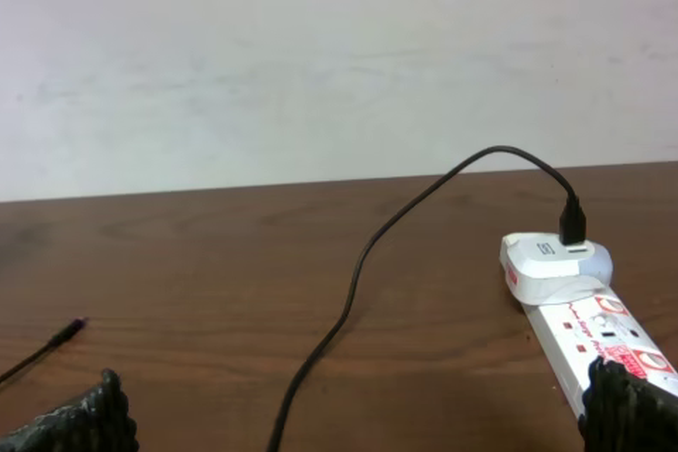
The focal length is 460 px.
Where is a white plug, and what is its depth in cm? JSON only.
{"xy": [557, 273], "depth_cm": 31.7}
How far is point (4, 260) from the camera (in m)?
0.50
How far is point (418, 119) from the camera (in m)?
0.56
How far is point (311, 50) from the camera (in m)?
0.53
